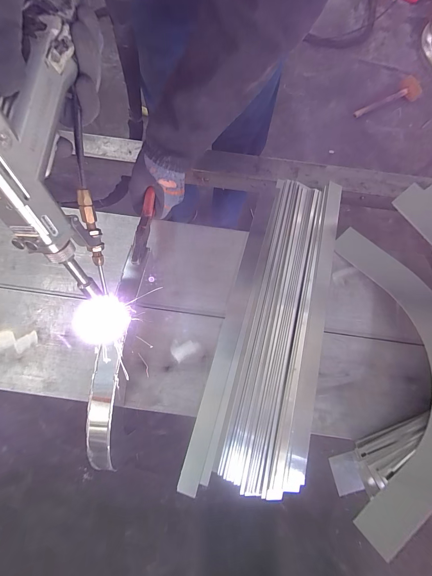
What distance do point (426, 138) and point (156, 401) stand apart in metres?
1.643

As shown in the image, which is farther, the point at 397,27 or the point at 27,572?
the point at 397,27

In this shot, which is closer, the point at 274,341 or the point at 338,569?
the point at 274,341

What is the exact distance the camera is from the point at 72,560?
34.68 inches

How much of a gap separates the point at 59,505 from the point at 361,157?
1.873m

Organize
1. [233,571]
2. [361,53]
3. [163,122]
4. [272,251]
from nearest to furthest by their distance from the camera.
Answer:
[163,122]
[272,251]
[233,571]
[361,53]

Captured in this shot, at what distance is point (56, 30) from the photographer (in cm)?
20.8

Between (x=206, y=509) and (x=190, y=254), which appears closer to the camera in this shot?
(x=190, y=254)

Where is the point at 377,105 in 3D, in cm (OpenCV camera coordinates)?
(77.8, -87.8, 123.6)

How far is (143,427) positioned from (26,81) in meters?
0.967

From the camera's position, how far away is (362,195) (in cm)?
59.8

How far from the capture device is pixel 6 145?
0.595 ft

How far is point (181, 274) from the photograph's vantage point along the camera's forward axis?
42.6cm

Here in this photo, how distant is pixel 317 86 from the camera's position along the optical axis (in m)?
1.300

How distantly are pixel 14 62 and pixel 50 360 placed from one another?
35.7 centimetres

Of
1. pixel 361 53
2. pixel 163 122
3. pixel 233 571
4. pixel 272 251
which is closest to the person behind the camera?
pixel 163 122

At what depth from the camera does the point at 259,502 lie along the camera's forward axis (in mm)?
980

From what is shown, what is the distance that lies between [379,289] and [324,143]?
3.556 ft

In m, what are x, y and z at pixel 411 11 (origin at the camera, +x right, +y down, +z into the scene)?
(1.018, -1.439, 1.339)

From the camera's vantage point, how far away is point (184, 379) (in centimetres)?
38.9

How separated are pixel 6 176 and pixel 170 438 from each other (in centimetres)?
97.2

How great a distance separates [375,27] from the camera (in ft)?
4.319

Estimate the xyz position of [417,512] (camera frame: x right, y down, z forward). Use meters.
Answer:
(0.244, 0.271, 0.311)
